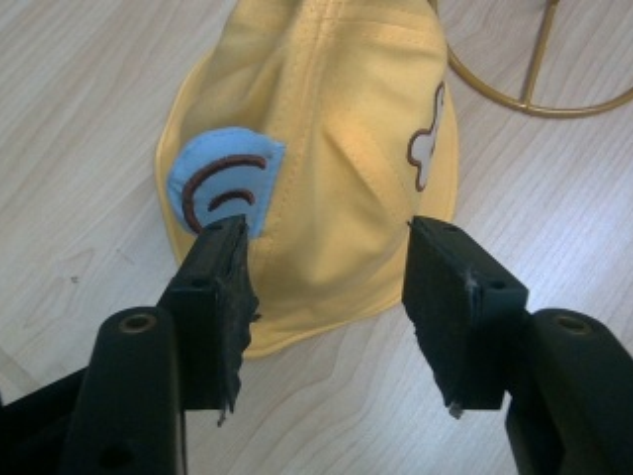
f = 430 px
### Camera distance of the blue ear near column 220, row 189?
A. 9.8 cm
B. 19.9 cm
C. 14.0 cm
C. 14.0 cm

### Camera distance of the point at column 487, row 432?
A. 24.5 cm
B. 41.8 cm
A. 24.5 cm

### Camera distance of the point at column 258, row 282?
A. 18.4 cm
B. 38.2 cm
A. 18.4 cm

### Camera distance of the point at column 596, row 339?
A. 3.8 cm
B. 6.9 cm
B. 6.9 cm

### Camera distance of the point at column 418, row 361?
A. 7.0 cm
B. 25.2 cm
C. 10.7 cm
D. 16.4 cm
B. 25.2 cm

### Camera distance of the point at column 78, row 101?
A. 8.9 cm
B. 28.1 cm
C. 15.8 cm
B. 28.1 cm

